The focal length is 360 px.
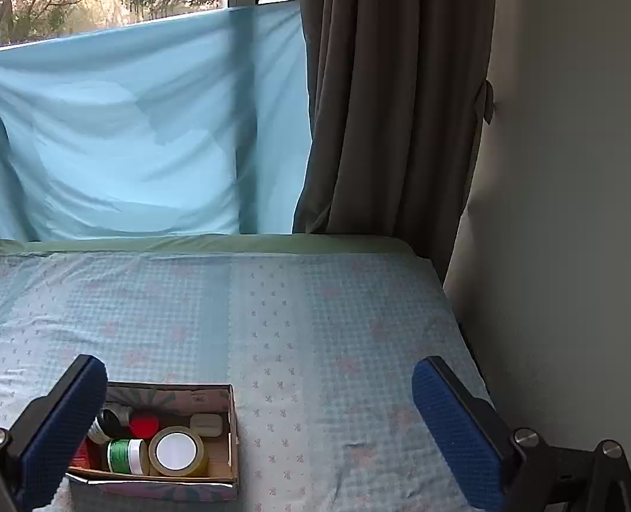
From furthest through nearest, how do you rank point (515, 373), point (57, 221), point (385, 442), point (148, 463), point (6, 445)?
point (57, 221) → point (515, 373) → point (385, 442) → point (148, 463) → point (6, 445)

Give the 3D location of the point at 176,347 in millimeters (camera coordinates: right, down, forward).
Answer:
(-288, 195, 703)

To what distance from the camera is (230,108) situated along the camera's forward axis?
99.5cm

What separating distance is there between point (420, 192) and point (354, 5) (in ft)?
1.847

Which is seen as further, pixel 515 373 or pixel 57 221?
pixel 57 221

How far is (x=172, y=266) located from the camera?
88.7 centimetres

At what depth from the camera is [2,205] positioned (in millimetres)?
1030

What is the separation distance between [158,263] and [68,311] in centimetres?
27.5

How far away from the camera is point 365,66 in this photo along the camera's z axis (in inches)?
29.39

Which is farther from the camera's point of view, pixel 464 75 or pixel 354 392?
pixel 464 75

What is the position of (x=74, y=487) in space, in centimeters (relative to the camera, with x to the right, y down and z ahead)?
(-39.8, 41.2, 42.6)

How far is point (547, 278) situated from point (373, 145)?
54.0 centimetres

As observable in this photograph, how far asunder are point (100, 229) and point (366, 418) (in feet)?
3.766

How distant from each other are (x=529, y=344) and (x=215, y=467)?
2.350 ft

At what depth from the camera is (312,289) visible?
2.855 ft

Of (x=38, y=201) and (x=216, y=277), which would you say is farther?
(x=38, y=201)

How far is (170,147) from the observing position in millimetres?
1039

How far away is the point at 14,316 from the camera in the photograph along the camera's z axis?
679 millimetres

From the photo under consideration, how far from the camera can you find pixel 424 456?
0.560 meters

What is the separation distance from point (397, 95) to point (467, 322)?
26.28 inches

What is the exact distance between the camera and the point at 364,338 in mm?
766

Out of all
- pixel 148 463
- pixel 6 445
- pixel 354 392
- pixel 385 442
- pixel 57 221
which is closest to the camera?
pixel 6 445

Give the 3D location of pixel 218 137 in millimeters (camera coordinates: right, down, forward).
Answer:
(-292, -369, 1048)
